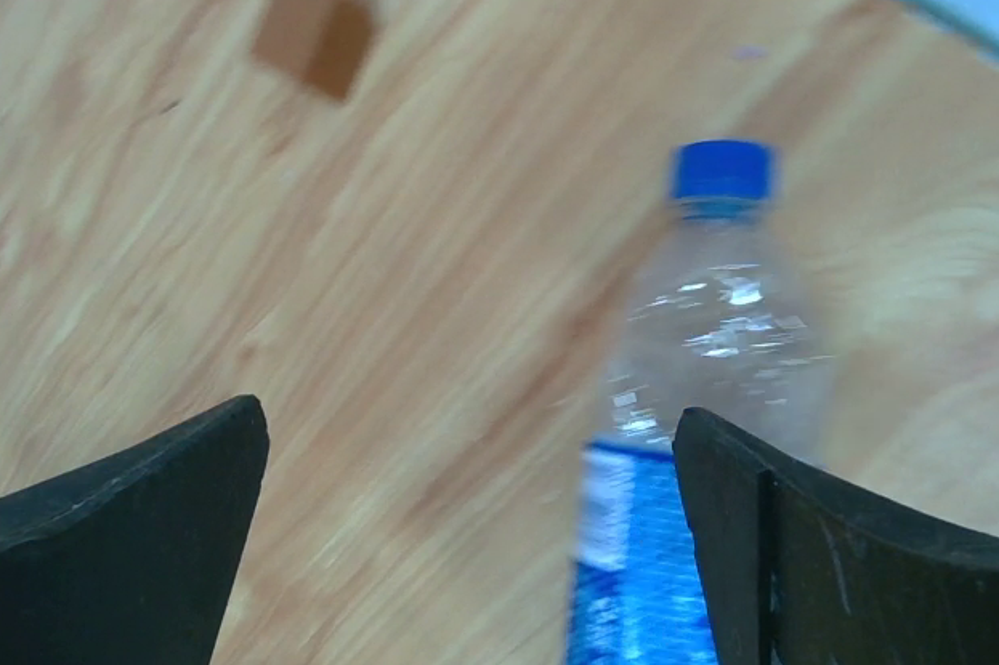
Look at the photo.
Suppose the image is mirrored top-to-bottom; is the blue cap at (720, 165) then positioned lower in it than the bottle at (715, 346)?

yes

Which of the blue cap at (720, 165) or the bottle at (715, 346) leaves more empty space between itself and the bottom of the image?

the blue cap

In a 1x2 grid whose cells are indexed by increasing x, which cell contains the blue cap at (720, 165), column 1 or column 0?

column 1

